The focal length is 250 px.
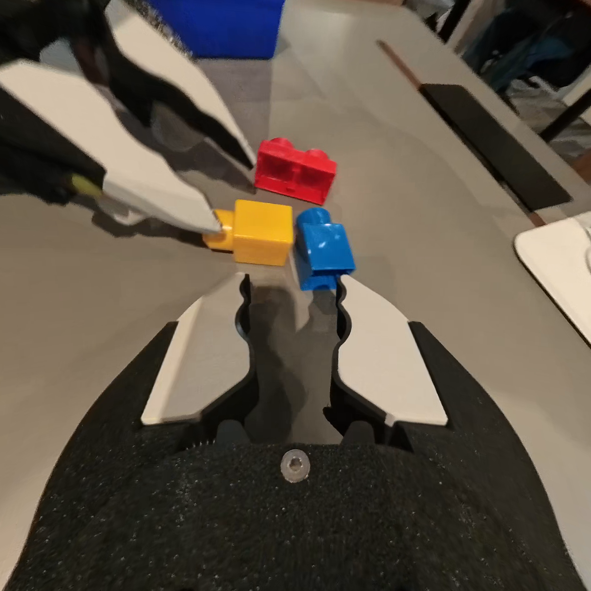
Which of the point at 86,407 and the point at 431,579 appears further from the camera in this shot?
the point at 86,407

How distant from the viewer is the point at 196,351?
0.258ft

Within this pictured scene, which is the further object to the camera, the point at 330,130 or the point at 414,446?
the point at 330,130

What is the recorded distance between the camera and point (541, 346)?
21.2cm

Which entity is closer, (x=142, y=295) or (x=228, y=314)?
(x=228, y=314)

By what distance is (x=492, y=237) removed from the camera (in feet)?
0.851

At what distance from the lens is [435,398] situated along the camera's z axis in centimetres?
6.5

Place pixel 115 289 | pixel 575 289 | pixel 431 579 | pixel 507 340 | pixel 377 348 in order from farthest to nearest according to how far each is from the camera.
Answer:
pixel 575 289
pixel 507 340
pixel 115 289
pixel 377 348
pixel 431 579

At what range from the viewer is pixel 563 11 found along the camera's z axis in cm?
105.0

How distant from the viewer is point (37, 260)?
6.01 inches

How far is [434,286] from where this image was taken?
0.703ft

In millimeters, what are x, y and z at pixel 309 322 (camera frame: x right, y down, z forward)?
(10, 19, 175)

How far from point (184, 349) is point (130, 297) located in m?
0.103

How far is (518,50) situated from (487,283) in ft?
6.633

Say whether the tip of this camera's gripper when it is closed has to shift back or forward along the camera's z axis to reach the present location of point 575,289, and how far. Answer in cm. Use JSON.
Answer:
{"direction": "forward", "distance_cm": 10.4}

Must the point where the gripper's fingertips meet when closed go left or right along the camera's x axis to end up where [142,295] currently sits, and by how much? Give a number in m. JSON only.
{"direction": "left", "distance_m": 0.096}

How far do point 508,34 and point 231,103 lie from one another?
6.900 feet

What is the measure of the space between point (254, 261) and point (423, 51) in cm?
54.3

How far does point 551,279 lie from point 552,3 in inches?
68.62

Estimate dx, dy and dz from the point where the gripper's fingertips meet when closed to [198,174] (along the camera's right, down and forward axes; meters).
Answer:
(-0.081, -0.092, 0.066)

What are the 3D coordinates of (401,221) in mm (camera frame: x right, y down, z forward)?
(103, -71, 240)

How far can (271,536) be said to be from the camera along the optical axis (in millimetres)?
40

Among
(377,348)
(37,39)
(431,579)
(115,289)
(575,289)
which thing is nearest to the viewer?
(431,579)

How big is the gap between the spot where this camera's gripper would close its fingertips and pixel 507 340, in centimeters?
19.5

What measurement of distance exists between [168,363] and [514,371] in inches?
9.66

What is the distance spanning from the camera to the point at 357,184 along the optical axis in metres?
0.248

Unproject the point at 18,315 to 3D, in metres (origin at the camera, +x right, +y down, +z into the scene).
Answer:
(-0.155, 0.011, 0.139)
